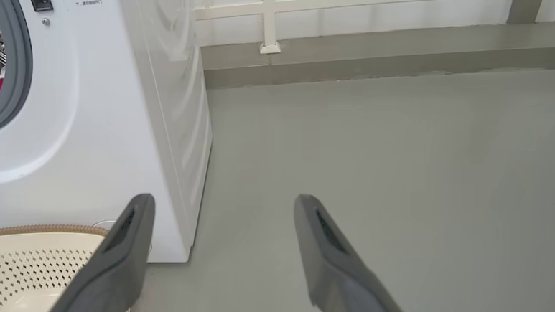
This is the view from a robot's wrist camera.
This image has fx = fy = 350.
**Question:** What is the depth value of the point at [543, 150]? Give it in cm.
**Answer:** Approx. 85.1 centimetres

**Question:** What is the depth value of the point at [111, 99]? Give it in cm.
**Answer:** Approx. 41.2 centimetres

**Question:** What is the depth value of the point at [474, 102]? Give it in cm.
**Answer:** Approx. 103.7 centimetres

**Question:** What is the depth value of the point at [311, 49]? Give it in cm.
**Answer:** Approx. 125.9 centimetres

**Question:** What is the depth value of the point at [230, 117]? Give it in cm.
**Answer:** Approx. 103.6 centimetres

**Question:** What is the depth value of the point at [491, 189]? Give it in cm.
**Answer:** Approx. 76.4 centimetres

